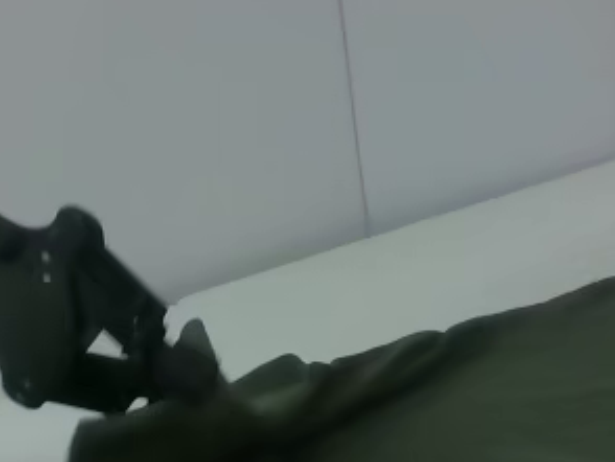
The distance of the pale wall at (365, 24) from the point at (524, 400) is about 517 mm.
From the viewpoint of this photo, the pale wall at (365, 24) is 1068 mm away.
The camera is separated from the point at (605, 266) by 870 mm.
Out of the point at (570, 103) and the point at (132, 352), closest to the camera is the point at (132, 352).
